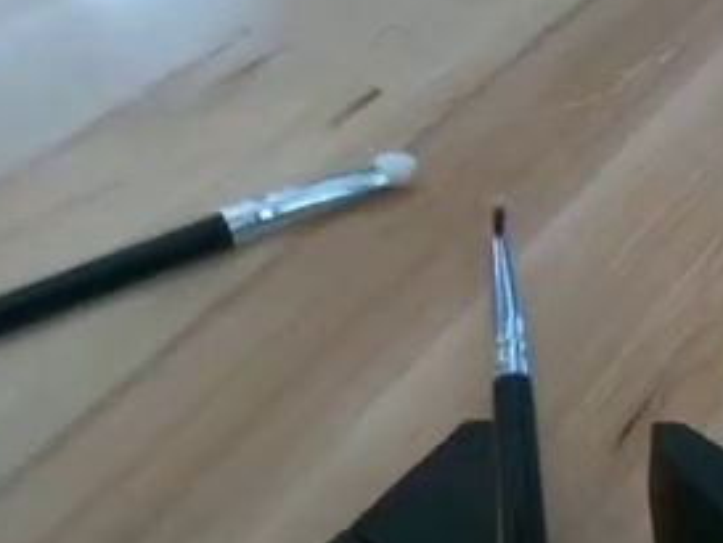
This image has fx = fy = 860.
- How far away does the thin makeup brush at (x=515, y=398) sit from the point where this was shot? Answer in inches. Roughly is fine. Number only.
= 5
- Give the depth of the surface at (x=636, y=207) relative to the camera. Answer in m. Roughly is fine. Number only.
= 0.16
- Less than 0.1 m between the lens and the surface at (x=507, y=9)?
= No
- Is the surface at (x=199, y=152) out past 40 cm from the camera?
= No
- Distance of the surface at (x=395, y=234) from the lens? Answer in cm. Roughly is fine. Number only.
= 16
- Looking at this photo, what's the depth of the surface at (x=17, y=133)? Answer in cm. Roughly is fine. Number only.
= 19
